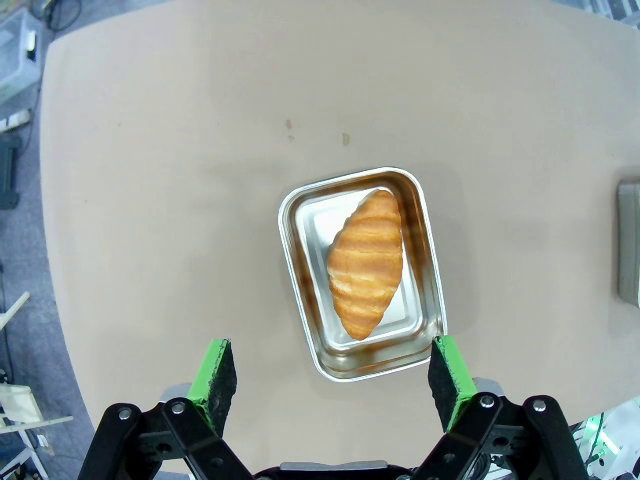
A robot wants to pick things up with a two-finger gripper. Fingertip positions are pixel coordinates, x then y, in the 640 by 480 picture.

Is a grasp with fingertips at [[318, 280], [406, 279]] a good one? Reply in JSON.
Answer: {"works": true}

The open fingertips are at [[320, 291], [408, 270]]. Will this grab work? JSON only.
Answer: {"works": true}

